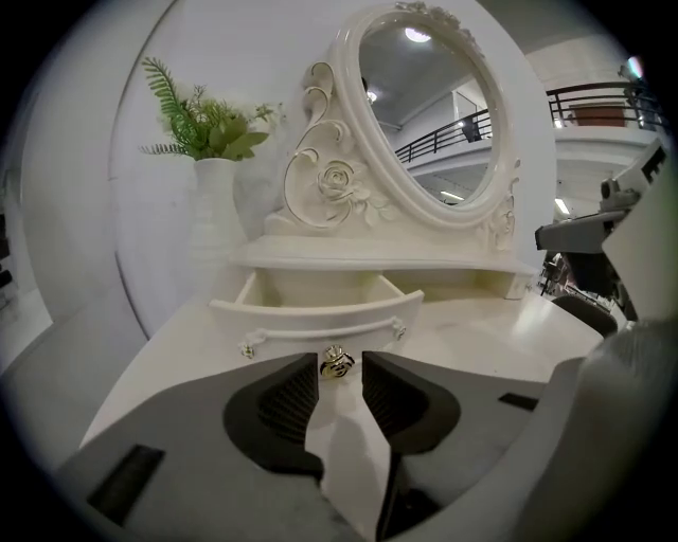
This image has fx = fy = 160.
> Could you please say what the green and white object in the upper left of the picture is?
A plant in a white vase
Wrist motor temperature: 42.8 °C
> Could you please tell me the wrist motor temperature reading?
The wrist motor temperature is 42.8 °C.
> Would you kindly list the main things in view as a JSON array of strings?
["mirror", "vase", "plant", "drawer", "dressing table", "gripper", "railing"]
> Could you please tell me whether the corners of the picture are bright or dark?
Dark
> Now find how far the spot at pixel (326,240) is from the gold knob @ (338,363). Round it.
~20 cm
